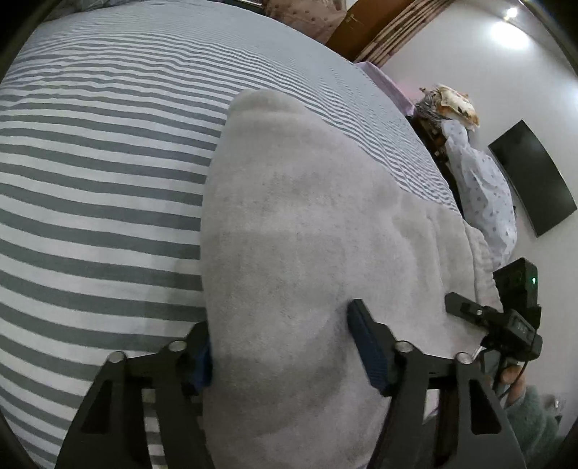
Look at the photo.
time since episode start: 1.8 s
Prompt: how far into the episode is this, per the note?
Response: 1.8 s

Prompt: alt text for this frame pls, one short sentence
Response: A bunched grey cloth lies on a striped sheet in front of a black two-jaw gripper, with another gripper at the right.

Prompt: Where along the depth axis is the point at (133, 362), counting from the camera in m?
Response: 0.060 m

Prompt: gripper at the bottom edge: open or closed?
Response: open

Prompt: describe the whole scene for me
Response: A wrist-style view looks over a surface covered in grey and white striped fabric, with a crumpled plain grey cloth on top. Two black gripper jaws come in from the bottom edge, and another black gripper or camera-like device with a hand near it is at the right. Some piled items and a dark screen-like panel against a pale wall are in the background.

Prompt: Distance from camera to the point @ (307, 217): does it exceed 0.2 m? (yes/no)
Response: No

